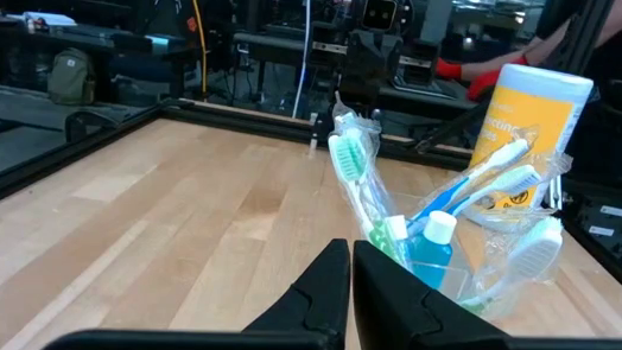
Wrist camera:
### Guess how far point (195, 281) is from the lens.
13.3 in.

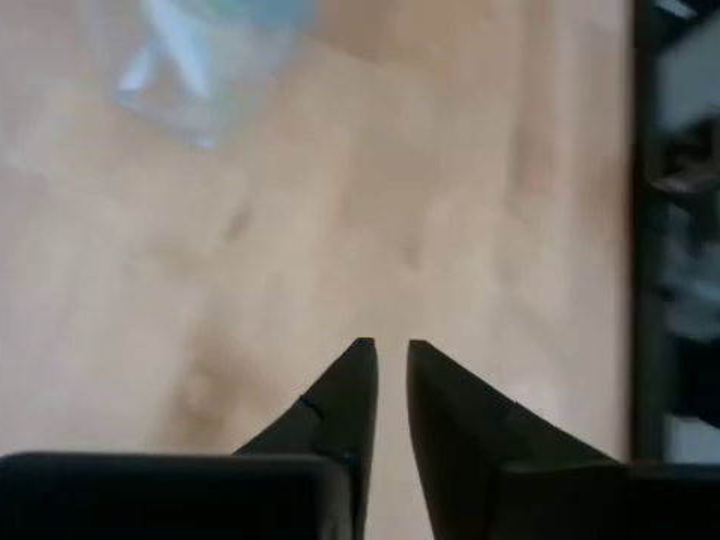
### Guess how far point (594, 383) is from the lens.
11.0 in.

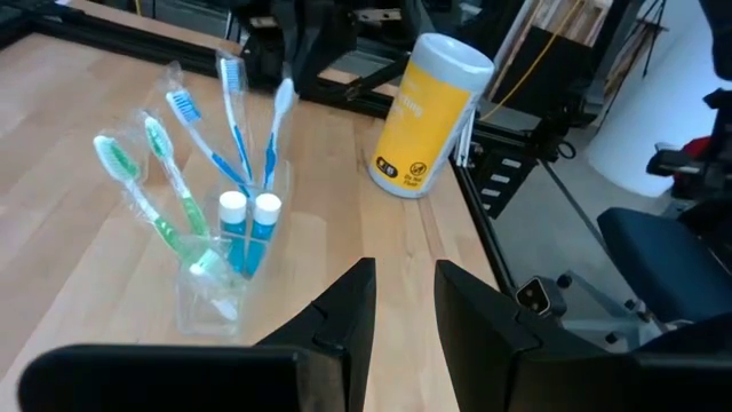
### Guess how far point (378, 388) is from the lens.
13.4 in.

